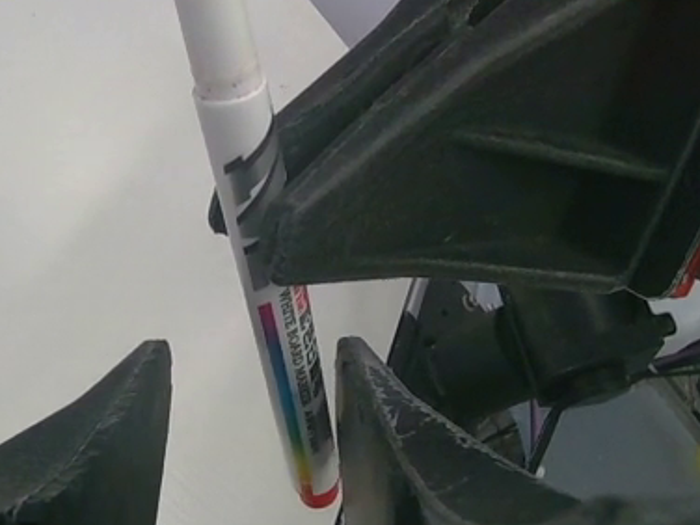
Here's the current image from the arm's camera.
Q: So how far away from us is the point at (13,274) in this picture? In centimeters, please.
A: 30.0 cm
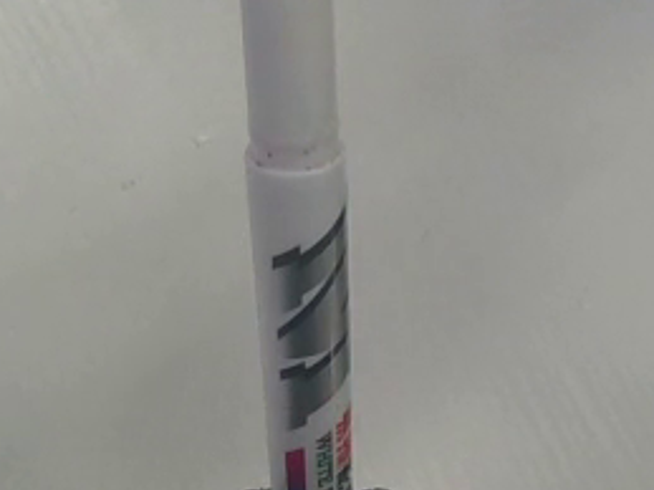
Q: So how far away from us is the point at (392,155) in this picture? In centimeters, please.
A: 26.7 cm
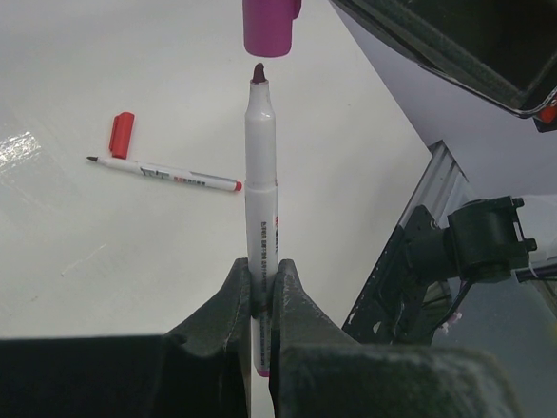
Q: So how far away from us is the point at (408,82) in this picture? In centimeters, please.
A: 65.9 cm
